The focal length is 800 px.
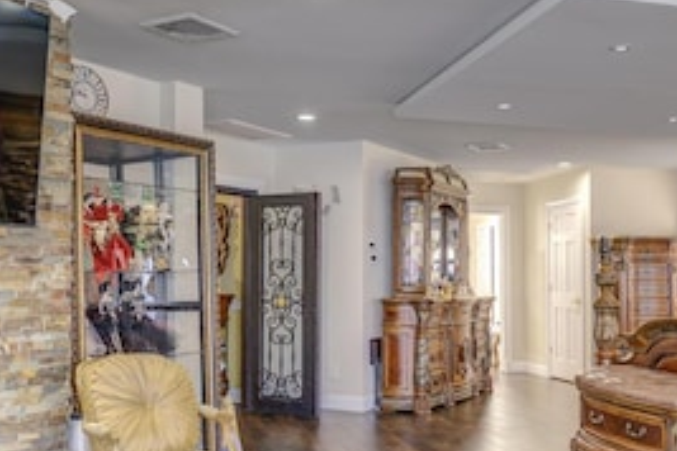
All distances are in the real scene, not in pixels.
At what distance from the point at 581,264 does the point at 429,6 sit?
19.2ft

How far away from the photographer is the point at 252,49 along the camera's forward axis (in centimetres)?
466

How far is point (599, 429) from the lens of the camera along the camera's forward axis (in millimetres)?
4917

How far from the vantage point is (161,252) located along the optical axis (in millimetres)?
4735

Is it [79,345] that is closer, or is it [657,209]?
[79,345]

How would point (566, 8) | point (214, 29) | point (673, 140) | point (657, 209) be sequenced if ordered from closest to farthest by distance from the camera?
point (566, 8)
point (214, 29)
point (673, 140)
point (657, 209)

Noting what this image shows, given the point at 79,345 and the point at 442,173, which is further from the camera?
the point at 442,173

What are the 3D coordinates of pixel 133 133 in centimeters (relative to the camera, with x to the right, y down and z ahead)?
(-106, -47, 439)

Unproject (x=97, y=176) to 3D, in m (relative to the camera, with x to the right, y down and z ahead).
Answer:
(-1.25, -0.25, 4.43)

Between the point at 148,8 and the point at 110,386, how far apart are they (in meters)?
1.80

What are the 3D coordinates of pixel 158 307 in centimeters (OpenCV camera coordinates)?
(-102, 49, 473)

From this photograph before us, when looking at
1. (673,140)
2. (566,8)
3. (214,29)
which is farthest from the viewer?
(673,140)

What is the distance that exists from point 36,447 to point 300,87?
2.86 meters

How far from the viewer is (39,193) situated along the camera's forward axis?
3817mm

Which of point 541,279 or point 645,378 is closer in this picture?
point 645,378

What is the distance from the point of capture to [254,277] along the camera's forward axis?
7.43 meters

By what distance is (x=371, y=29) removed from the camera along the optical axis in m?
4.23

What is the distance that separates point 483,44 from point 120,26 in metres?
1.89

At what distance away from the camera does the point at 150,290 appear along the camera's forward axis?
4.71 meters

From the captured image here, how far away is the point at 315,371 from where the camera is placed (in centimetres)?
702

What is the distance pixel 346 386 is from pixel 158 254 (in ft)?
10.6

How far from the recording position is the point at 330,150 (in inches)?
302

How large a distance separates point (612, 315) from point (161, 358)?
336cm
